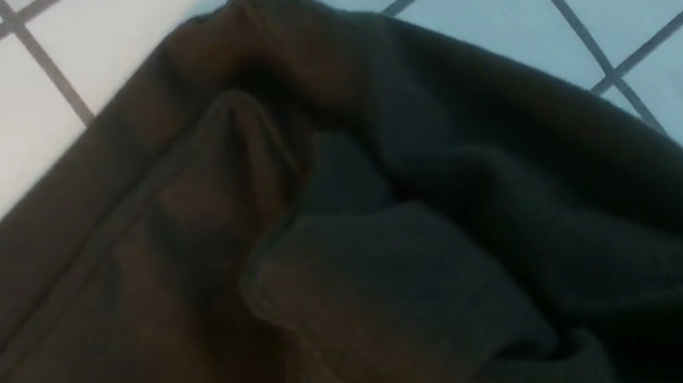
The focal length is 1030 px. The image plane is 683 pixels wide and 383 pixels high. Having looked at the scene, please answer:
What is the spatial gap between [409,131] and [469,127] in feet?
0.040

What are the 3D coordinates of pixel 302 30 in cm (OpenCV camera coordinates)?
(-0.7, -2.9, 18.4)

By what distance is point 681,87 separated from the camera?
224 millimetres

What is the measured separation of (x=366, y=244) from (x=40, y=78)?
0.066m

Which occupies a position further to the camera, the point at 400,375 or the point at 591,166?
the point at 591,166

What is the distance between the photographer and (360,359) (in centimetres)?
15.5

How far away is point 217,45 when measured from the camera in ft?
0.611

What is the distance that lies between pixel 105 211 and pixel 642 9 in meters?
0.121

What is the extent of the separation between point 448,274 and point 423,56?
0.046 m

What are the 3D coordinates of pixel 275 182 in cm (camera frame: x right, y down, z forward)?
(-1.2, -0.2, 18.5)

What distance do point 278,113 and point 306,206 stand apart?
20 mm

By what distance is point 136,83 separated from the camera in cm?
18.5

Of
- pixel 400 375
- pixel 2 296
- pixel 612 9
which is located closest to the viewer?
pixel 400 375

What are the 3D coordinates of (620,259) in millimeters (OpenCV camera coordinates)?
(46, 11, 174)

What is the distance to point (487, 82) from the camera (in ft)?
0.618

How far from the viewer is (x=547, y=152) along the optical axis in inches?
7.37

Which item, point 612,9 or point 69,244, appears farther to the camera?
point 612,9

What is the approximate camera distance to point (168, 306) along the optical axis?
0.179m

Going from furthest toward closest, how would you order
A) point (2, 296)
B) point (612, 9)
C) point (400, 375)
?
point (612, 9) > point (2, 296) > point (400, 375)

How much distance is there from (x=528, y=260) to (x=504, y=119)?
29 millimetres

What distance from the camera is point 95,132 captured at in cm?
18.2

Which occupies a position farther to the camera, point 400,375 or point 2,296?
point 2,296

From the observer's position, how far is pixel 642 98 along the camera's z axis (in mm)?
221
